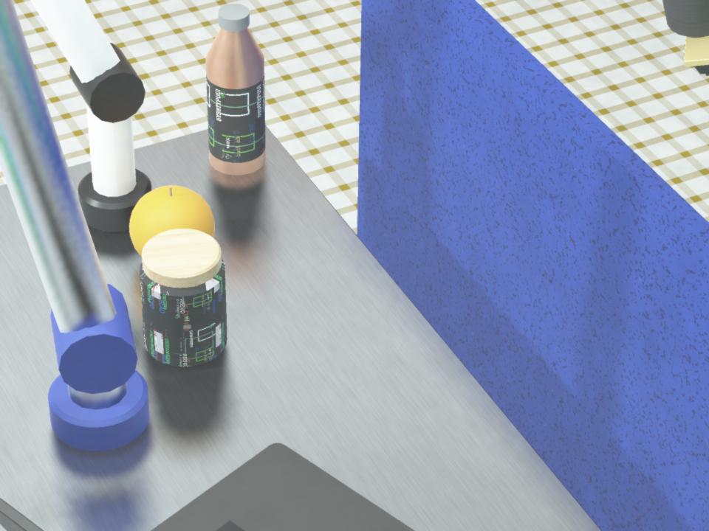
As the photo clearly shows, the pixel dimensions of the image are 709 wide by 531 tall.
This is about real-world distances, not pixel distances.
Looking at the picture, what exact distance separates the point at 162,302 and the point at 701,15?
20.62 inches

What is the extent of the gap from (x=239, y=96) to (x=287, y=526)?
0.507 meters

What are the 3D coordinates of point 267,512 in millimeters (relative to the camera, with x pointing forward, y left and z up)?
(1681, 71, -201)

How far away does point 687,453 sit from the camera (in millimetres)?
1783

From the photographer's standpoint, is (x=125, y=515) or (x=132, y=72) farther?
(x=132, y=72)

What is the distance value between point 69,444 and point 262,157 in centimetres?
43.9

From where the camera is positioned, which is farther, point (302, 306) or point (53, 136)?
point (302, 306)

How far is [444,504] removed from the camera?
67.23 inches

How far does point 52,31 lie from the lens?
6.070ft

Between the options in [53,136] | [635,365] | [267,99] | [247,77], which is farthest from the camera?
[267,99]

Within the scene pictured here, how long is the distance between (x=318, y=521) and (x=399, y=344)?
0.246m

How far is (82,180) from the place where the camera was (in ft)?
6.550

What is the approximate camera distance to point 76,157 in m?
3.452

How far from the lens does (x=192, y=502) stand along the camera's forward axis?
5.540ft

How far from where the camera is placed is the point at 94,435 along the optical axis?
1735mm

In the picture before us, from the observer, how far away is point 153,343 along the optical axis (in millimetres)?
1825

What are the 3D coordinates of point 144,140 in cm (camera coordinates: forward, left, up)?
(349.3, 35.5, 21.2)
